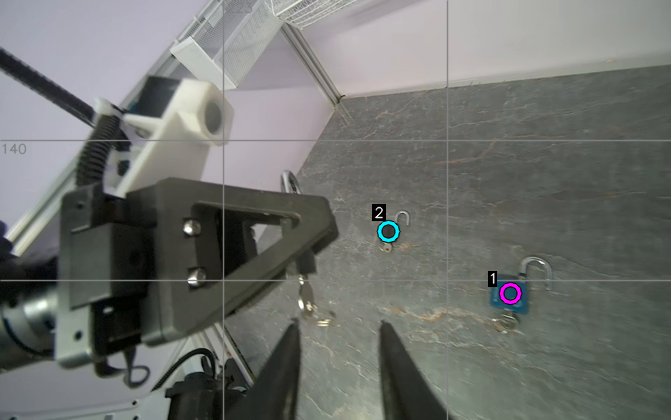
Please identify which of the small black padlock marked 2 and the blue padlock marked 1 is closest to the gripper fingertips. the blue padlock
